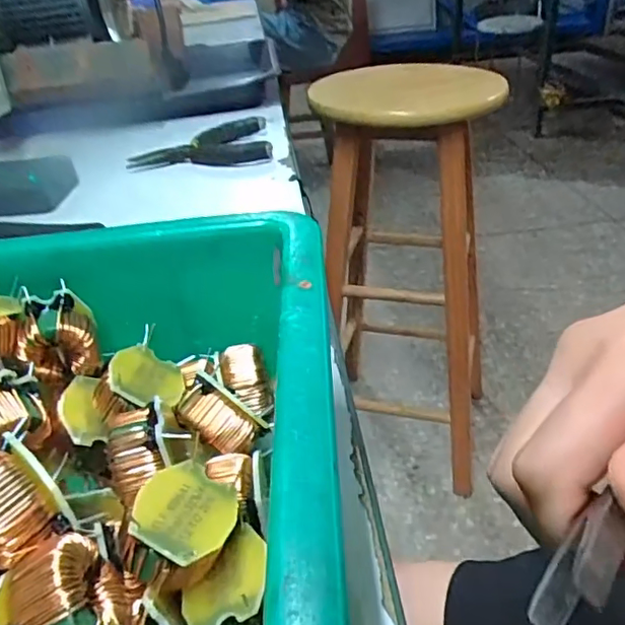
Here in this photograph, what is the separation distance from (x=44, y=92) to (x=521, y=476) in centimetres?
61.0

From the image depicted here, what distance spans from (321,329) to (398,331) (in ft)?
3.611

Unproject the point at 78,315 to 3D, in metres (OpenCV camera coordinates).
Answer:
(-0.087, 0.001, 0.216)

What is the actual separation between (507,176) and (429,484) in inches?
65.34

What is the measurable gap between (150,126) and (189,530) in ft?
1.846

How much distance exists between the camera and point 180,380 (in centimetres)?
20.7

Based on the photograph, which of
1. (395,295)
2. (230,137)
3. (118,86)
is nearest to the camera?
(230,137)

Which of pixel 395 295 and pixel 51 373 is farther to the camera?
pixel 395 295

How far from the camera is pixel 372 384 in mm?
1344

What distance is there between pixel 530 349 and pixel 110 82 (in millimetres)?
1133

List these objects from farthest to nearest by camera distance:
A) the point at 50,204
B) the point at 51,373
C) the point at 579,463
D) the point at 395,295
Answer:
the point at 395,295 > the point at 50,204 > the point at 51,373 > the point at 579,463

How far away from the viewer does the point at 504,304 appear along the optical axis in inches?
61.72

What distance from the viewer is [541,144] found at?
8.453ft

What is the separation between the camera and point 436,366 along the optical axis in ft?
4.457

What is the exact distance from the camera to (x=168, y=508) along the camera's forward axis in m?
0.151

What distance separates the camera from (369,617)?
0.169 meters

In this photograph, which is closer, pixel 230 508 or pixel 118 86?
pixel 230 508

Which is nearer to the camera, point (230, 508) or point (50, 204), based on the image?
point (230, 508)

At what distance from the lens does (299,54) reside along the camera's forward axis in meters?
2.023

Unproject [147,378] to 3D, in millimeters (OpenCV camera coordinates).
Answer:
(-56, 22, 197)

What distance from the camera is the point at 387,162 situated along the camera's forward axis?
206.7cm

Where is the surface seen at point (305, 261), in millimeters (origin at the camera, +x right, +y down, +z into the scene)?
(-2, -16, 186)

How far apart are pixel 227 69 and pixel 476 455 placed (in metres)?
0.824
